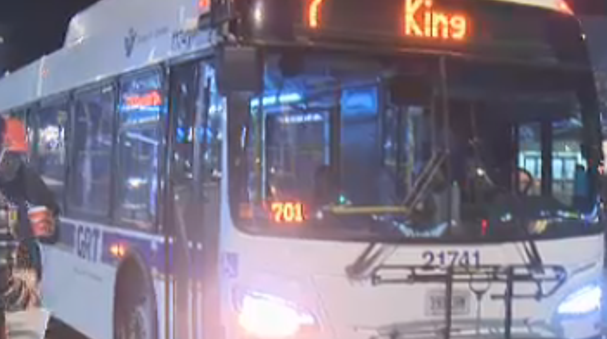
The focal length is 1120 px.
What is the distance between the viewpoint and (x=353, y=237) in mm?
6869

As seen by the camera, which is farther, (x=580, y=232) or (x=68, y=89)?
(x=68, y=89)

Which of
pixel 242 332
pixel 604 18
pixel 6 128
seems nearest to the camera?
pixel 6 128

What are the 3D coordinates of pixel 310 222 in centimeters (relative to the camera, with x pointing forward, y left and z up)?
(692, -4, -33)

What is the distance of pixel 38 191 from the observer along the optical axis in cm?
663

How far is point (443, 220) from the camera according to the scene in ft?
23.2

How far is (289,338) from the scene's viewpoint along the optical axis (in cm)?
681

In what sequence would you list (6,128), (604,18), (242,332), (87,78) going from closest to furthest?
(6,128) < (242,332) < (87,78) < (604,18)

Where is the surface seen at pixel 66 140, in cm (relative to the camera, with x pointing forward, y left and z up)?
(1109, 231, 28)

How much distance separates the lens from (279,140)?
7089mm

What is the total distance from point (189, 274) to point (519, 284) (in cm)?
221

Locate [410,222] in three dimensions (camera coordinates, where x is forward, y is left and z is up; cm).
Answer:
(705, -68, -33)

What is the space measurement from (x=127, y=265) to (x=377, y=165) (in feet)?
8.78

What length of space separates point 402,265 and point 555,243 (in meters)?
1.15

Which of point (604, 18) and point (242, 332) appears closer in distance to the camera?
point (242, 332)

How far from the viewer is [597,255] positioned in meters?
7.62

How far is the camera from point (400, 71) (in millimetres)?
7288

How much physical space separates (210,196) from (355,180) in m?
0.94

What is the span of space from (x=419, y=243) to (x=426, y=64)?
1.19 meters

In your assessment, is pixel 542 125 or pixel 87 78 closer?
pixel 542 125

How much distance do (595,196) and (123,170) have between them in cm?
380

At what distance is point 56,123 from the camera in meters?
11.6

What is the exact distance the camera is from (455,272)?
6959mm
